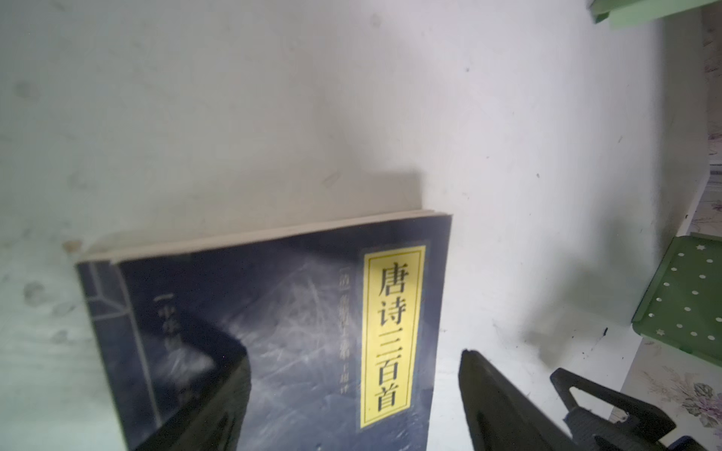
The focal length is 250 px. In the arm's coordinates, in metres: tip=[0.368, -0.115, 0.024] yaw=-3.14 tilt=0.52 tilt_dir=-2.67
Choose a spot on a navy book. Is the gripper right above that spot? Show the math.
Navy book: pixel (317, 296)
Spot straight below the gripper: (337, 343)
Error right in the image ≈ -0.008 m
Error up in the image ≈ 0.023 m
Image right, in the arm's axes = (cos(yaw), sin(yaw)) = (cos(-3.14), sin(-3.14)) = (-1.000, -0.002)
Image up, in the arm's axes = (-sin(yaw), cos(yaw)) = (0.002, -1.000)
Move = error right × image right + error up × image up = -0.008 × (-1.000, -0.002) + 0.023 × (0.002, -1.000) = (0.008, -0.023) m
New position = tip + move = (0.368, -0.115) + (0.008, -0.023) = (0.376, -0.138) m
Length of the move = √(0.008² + (-0.023)²) = 0.024 m
Lined up (within 0.02 m)? 0.024 ≥ 0.02, so no
